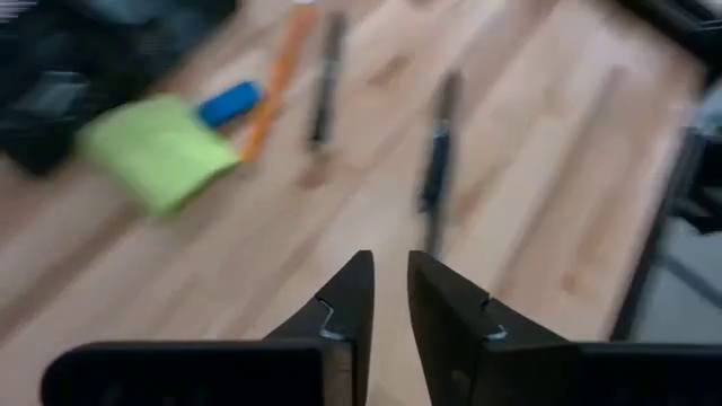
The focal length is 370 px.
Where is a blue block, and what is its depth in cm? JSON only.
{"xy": [239, 99], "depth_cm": 27.5}
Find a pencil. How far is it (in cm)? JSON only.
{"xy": [301, 23], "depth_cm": 31.8}
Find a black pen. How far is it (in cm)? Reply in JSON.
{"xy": [434, 187], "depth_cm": 28.8}
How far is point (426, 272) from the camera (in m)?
0.087
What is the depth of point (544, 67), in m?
0.369
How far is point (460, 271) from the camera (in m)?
0.272
